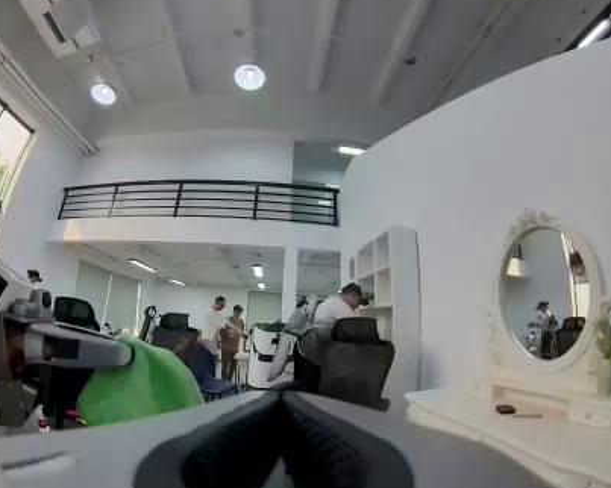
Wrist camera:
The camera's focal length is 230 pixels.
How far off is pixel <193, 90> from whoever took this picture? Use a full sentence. The depth of pixel <193, 90> is 4259 mm.
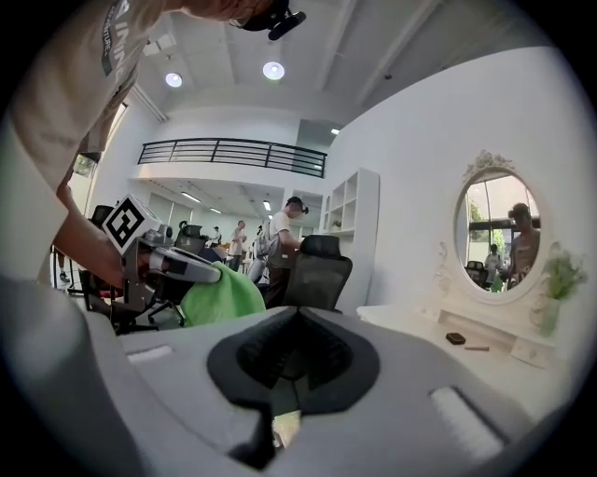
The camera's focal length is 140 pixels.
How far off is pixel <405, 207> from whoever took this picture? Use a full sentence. The depth of pixel <405, 207> is 983 mm.
